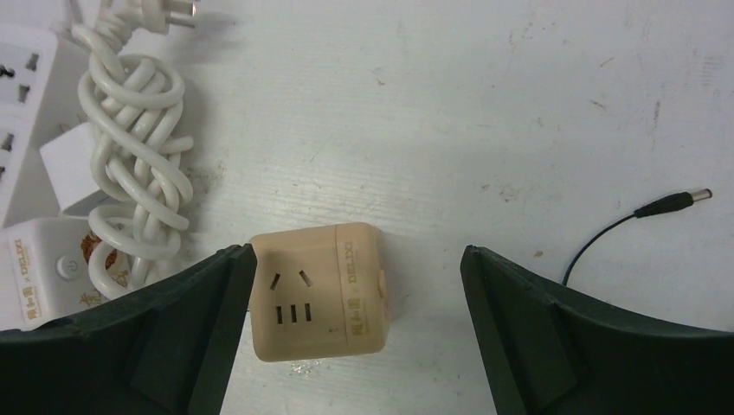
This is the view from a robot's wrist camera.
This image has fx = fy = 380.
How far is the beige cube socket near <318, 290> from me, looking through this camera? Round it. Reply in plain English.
6 inches.
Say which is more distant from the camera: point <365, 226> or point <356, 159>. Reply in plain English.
Point <356, 159> is farther.
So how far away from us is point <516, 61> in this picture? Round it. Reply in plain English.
That's 8 inches.
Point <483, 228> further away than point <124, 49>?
no
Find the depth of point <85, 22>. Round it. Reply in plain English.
I'd estimate 10 inches.
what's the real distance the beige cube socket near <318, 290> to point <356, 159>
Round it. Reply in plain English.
Around 3 inches, point to point.
